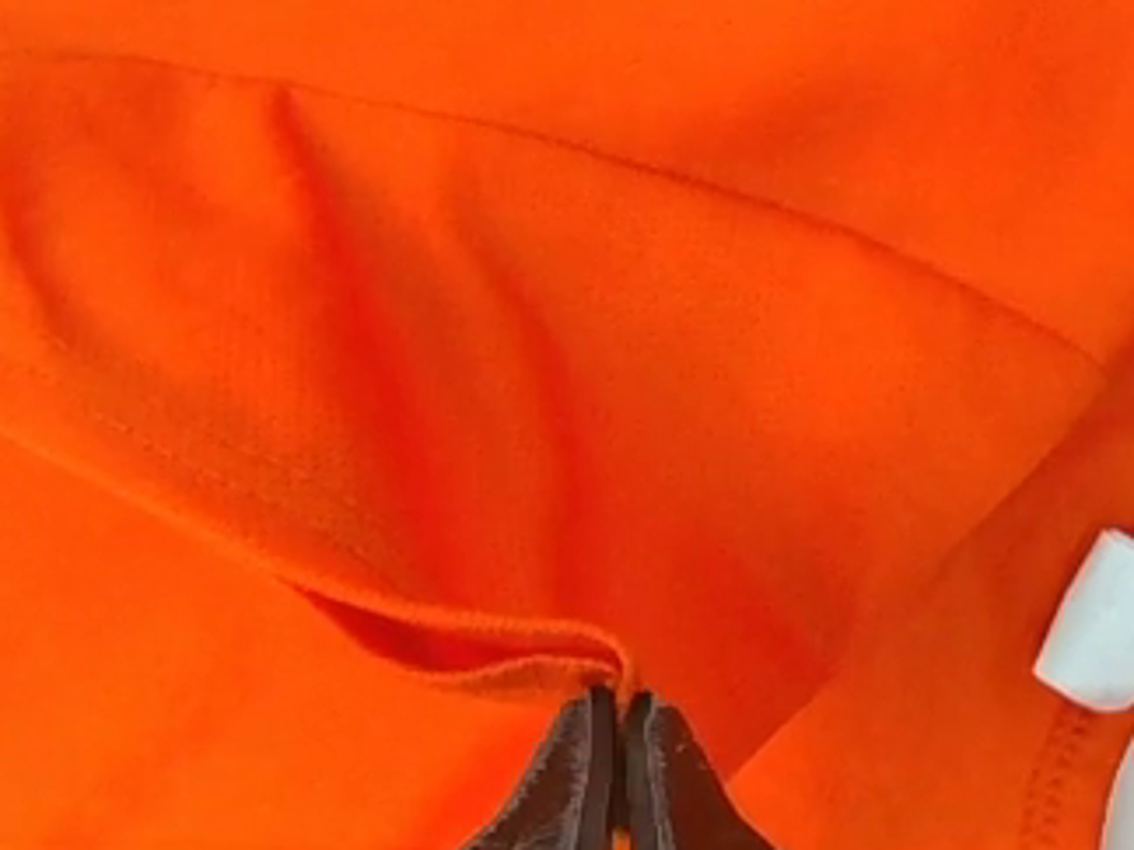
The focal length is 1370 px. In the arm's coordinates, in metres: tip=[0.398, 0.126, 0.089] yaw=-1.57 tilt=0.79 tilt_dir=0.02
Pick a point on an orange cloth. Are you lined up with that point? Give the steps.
Orange cloth: pixel (225, 57)
Spot straight below the gripper: (633, 650)
Offset right in the picture ≈ -0.062 m
Offset up in the picture ≈ 0.092 m
Picture right, in the arm's axes = (cos(yaw), sin(yaw)) = (cos(-1.57), sin(-1.57)) = (0.001, -1.000)
Picture up, in the arm's axes = (-sin(yaw), cos(yaw)) = (1.000, 0.001)
Move = offset right × picture right + offset up × picture up = -0.062 × (0.001, -1.000) + 0.092 × (1.000, 0.001) = (0.092, 0.062) m
Target = tip + move = (0.398, 0.126) + (0.092, 0.062) = (0.490, 0.188) m
Length of the move = √(0.092² + 0.062²) = 0.111 m
Lined up (within 0.02 m)? 0.111 ≥ 0.02, so no
